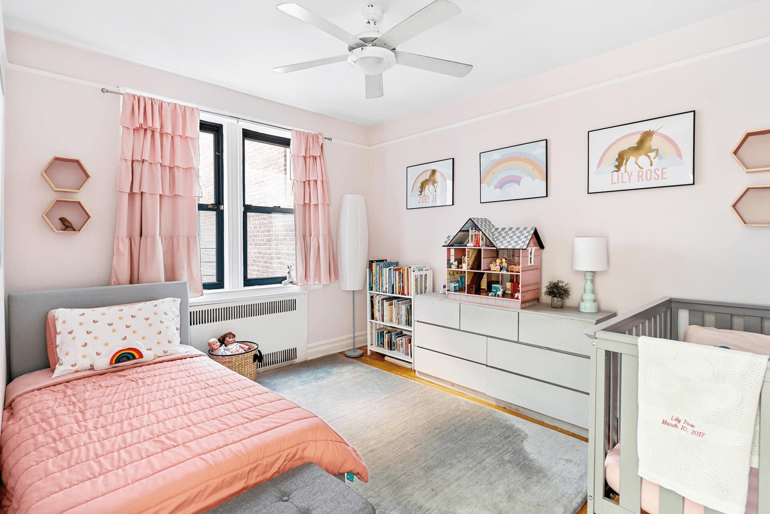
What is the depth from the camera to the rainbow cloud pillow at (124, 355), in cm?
231.2
